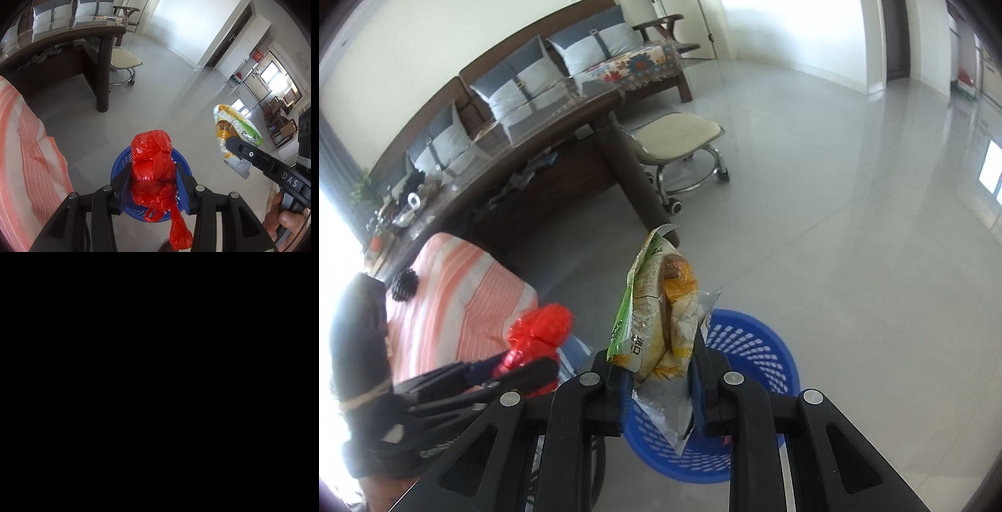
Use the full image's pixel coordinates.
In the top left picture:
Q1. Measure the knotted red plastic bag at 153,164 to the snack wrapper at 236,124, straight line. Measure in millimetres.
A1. 116 millimetres

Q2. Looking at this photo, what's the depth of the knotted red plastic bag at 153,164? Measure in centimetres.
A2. 10.2 centimetres

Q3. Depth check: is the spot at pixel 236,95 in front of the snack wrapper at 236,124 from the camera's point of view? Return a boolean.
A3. false

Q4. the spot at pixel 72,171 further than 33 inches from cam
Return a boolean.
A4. false

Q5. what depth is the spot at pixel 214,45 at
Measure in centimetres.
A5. 132.0 centimetres

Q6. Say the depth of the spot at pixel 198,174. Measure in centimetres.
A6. 67.4 centimetres

